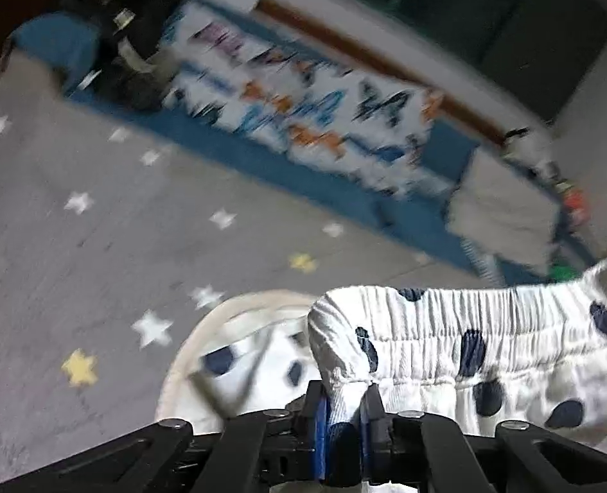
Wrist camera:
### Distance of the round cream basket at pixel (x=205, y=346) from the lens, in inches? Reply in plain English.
The estimated depth of the round cream basket at pixel (x=205, y=346) from the camera is 12 inches.

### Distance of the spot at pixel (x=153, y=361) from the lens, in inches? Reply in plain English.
The estimated depth of the spot at pixel (x=153, y=361) from the camera is 11 inches.

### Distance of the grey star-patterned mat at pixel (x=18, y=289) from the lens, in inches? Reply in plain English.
The estimated depth of the grey star-patterned mat at pixel (x=18, y=289) from the camera is 10 inches.

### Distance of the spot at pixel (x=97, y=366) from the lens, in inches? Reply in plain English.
The estimated depth of the spot at pixel (x=97, y=366) from the camera is 10 inches.

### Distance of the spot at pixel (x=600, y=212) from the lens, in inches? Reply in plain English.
The estimated depth of the spot at pixel (x=600, y=212) from the camera is 89 inches.

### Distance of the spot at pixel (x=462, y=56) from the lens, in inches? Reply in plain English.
The estimated depth of the spot at pixel (x=462, y=56) from the camera is 103 inches.

